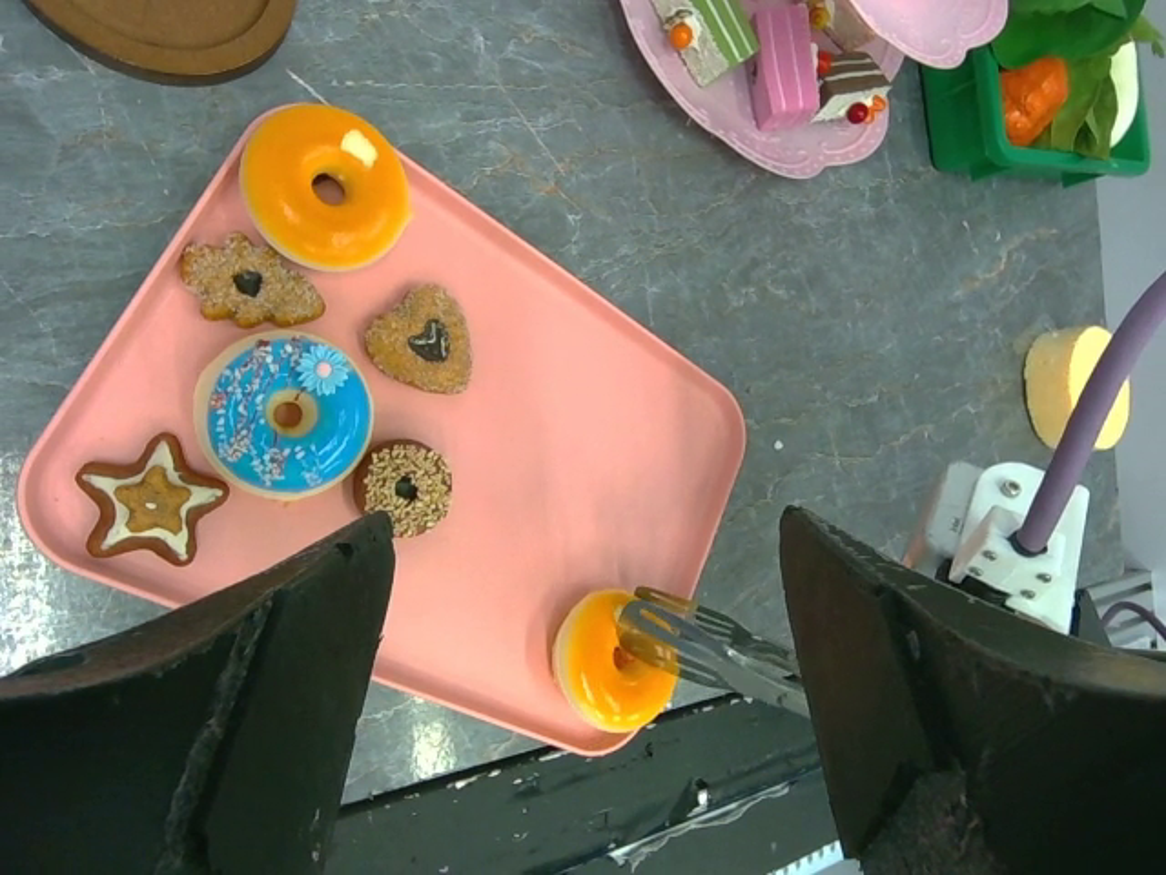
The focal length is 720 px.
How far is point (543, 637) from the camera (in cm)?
37.1
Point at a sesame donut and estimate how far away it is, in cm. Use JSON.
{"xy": [403, 478], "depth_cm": 32.2}
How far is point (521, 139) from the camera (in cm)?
38.1
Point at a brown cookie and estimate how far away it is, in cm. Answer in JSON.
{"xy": [241, 281], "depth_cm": 29.6}
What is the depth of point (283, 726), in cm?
9.8
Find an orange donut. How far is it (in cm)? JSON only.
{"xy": [321, 174], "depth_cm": 30.7}
